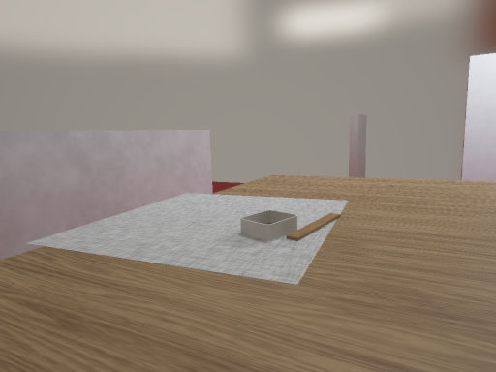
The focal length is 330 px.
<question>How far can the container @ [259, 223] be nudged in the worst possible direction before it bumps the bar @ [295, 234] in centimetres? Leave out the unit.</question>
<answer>0.8</answer>
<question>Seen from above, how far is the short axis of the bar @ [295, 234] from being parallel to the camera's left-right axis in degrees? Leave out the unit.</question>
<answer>37</answer>
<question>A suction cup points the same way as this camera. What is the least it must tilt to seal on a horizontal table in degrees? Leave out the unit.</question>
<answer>81</answer>
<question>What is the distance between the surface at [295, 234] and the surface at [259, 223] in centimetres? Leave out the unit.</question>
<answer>5.2</answer>
